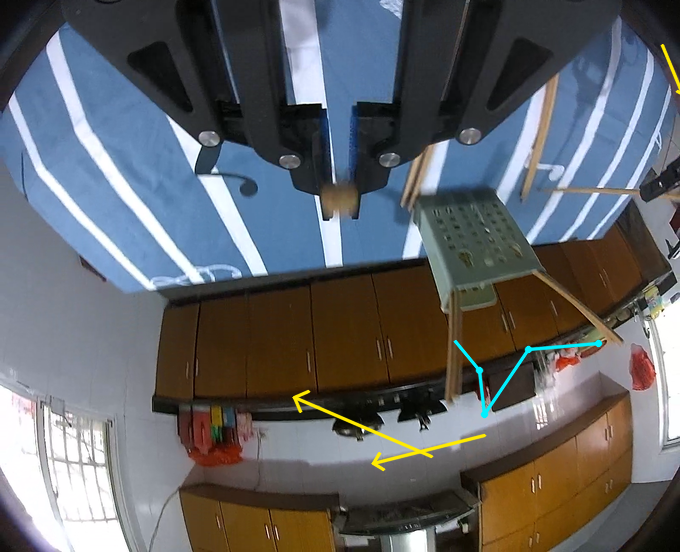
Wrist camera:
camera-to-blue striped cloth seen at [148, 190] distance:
10.1 inches
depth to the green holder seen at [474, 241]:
11.0 inches
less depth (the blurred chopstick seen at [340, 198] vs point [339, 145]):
the blurred chopstick seen at [340, 198]
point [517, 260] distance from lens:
9.9 inches
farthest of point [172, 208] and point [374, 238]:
point [374, 238]
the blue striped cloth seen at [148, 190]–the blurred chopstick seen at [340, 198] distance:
11.9 inches
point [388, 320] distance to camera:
57.0 inches
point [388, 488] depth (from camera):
54.5 inches
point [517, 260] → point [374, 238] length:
8.5 inches
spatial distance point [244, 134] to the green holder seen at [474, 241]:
11.1 inches
